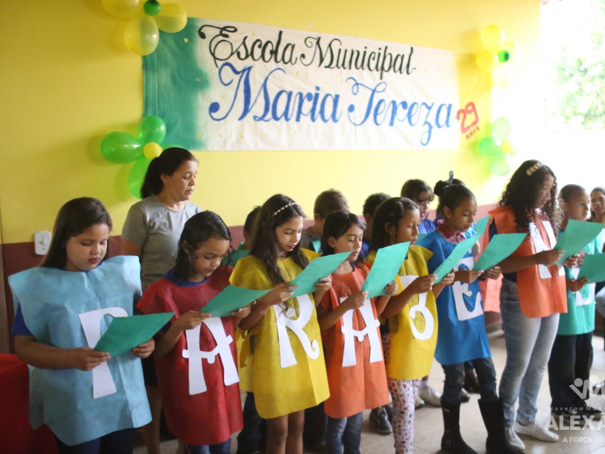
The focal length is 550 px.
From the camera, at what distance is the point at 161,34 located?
3228 millimetres

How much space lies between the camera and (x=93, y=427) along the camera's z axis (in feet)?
5.40

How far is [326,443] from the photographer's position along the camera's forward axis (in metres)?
2.17

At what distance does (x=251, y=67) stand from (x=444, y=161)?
1.90 m

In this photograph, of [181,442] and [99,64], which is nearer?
[181,442]

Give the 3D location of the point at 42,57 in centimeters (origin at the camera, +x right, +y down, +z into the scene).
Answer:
(-136, -89, 289)

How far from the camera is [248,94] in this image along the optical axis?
3573 millimetres

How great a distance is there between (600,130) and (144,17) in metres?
4.91

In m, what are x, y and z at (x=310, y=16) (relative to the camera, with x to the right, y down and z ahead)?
(0.06, -1.47, 3.80)

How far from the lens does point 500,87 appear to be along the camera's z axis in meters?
4.88

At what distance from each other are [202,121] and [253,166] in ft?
1.45

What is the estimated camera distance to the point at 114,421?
1687 millimetres

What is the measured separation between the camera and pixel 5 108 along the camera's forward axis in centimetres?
281

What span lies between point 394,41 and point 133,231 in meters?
2.78

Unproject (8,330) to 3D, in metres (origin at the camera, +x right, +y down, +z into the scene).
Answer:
(-1.54, 0.54, 2.91)

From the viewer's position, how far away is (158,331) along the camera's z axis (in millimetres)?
1834

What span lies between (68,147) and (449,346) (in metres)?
2.22

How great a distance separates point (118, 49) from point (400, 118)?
2177 mm

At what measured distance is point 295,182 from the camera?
3792 mm

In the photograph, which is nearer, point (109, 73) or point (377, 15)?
point (109, 73)

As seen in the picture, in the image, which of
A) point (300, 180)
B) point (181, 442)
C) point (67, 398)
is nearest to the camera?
point (67, 398)

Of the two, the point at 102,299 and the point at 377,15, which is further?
the point at 377,15

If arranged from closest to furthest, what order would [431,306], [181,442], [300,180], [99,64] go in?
[181,442]
[431,306]
[99,64]
[300,180]
